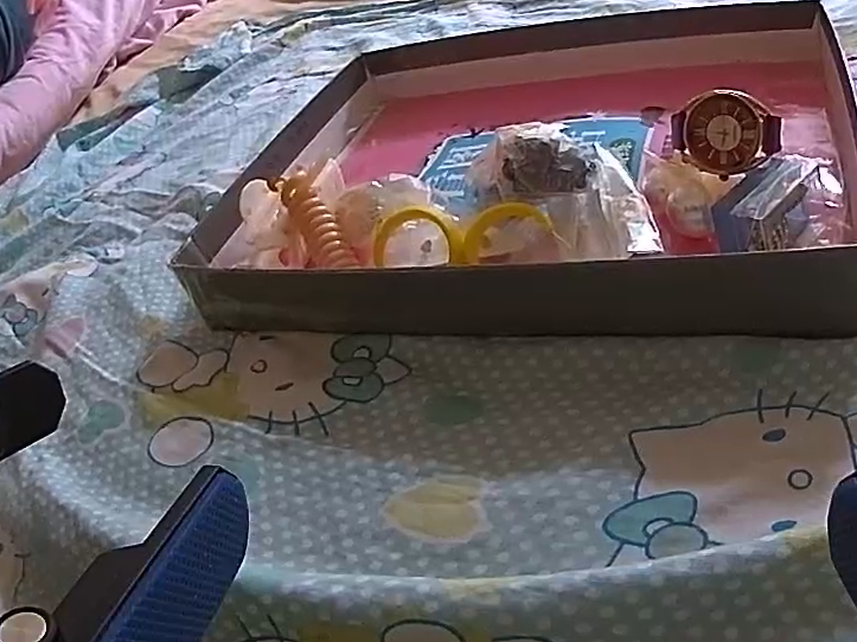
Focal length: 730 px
Q1. What is the Euclidean distance between the small blue box seen at [765, 201] and the brown-faced wristwatch seen at [723, 130] (mm)? No need to be exact. Spell it out.
A1. Thirty-nine millimetres

Q2. What's the actual width across the brown-faced wristwatch (mm)? No need to be exact. Spell it out.
A2. Thirty-seven millimetres

